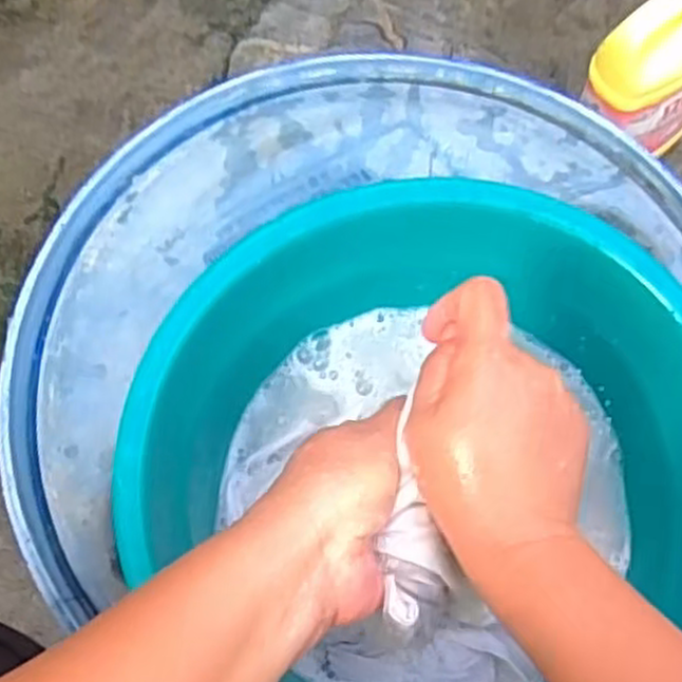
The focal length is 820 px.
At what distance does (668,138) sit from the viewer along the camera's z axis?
0.838 metres

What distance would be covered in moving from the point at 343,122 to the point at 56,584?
0.400 m

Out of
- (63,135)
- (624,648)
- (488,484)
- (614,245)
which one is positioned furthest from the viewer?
(63,135)

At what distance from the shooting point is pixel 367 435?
39.0cm

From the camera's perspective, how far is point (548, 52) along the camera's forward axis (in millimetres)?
928

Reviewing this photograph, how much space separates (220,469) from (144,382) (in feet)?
0.356

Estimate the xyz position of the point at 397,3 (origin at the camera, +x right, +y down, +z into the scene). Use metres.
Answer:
(0.063, -0.350, 0.954)

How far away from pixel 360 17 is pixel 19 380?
1.860 feet

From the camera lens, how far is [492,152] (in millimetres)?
661

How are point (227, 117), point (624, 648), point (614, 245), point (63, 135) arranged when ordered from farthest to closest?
point (63, 135) > point (227, 117) > point (614, 245) > point (624, 648)

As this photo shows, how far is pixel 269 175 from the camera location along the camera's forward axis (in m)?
0.646

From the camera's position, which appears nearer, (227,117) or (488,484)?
(488,484)

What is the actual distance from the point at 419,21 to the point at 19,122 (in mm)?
429

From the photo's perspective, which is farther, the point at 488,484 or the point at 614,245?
the point at 614,245

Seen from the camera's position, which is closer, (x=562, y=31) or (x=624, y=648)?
(x=624, y=648)

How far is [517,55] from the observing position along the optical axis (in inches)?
36.76

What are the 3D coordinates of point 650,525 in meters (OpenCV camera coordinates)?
(0.196, 0.117, 0.498)

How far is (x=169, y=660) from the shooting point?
299mm

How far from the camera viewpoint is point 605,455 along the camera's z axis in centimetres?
54.5

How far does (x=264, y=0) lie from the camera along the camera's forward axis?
97.4 centimetres

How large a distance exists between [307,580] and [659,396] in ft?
0.874

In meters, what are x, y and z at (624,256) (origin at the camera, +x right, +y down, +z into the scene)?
(0.166, -0.047, 0.486)

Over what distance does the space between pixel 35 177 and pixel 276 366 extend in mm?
451
